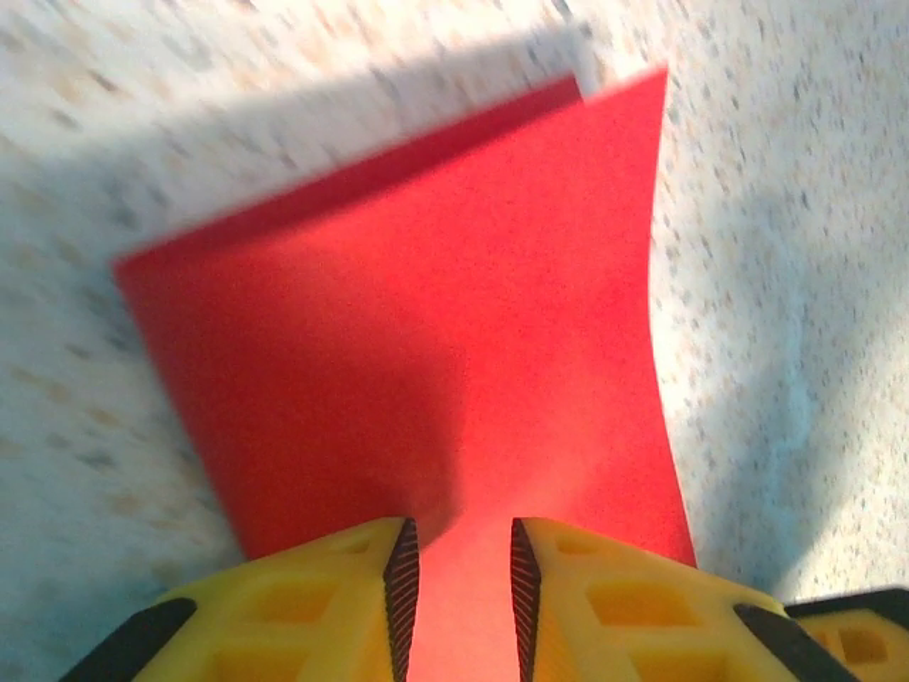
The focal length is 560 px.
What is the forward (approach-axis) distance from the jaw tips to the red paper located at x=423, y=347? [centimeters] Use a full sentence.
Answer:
The remaining forward travel before the fingers are even with the red paper located at x=423, y=347 is 1.0 cm.
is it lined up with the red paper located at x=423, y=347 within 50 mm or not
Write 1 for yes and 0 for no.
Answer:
1
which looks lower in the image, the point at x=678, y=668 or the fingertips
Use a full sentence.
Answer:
In the image, the point at x=678, y=668 appears lower than the fingertips.
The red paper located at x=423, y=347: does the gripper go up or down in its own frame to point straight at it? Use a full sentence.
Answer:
To aim directly at the red paper located at x=423, y=347, the end effector must shift, in its own frame, up.
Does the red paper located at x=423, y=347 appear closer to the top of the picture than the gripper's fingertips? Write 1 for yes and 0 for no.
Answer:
1.
